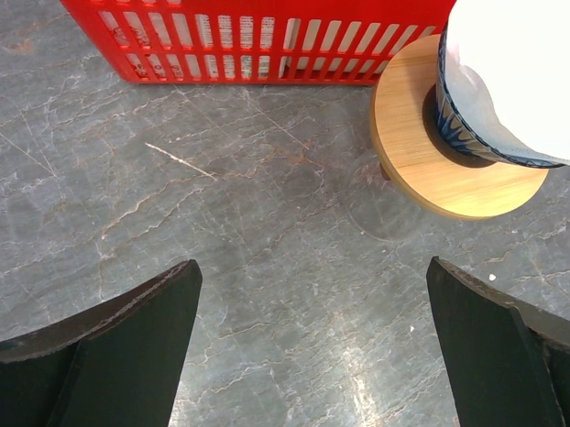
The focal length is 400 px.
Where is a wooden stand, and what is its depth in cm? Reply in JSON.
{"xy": [470, 188], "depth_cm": 23.1}
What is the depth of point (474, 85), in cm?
16.1
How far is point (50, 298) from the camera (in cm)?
30.2
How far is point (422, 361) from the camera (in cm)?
35.1
